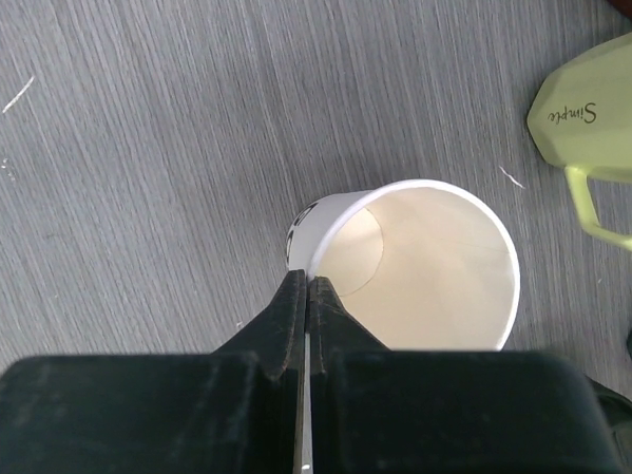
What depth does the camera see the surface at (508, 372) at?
Approximately 33 millimeters.
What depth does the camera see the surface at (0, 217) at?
Approximately 215 millimeters.
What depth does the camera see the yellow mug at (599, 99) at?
Approximately 205 millimeters.
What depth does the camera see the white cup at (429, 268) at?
Approximately 198 millimeters.
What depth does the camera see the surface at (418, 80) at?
Approximately 251 millimeters.
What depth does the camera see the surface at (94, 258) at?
Approximately 228 millimeters.
